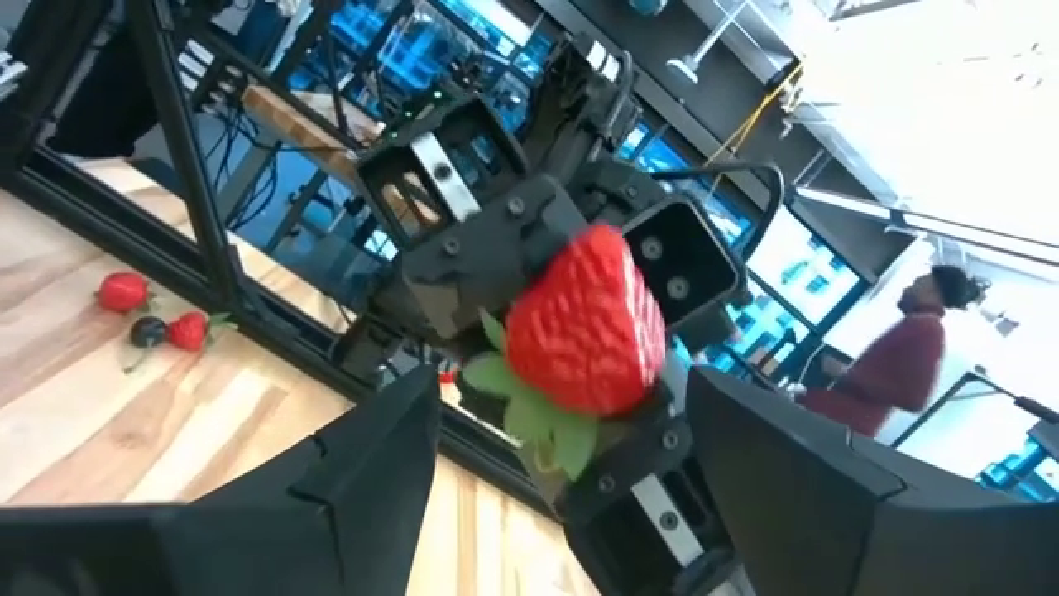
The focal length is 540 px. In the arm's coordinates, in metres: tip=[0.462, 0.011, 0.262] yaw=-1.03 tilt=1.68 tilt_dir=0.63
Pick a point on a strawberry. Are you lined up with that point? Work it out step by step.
Strawberry: pixel (583, 323)
Where the gripper would land if lowered vertically: (562, 403)
Offset right in the image ≈ -0.010 m (as if seen from straight overhead; perspective puts the point's pixel right of the landing spot)
Offset up in the image ≈ -0.008 m (as if seen from straight overhead; perspective puts the point's pixel above the landing spot)
Image right, in the arm's axes = (cos(yaw), sin(yaw)) = (cos(-1.03), sin(-1.03)) = (0.515, -0.857)
Image up, in the arm's axes = (-sin(yaw), cos(yaw)) = (0.857, 0.515)
Move = offset right × image right + offset up × image up = -0.010 × (0.515, -0.857) + (-0.008) × (0.857, 0.515) = (-0.012, 0.004) m
New position = tip + move = (0.462, 0.011) + (-0.012, 0.004) = (0.450, 0.015) m
Length of the move = √((-0.012)² + 0.004²) = 0.013 m
Lined up (within 0.02 m)? 0.013 < 0.02, so yes
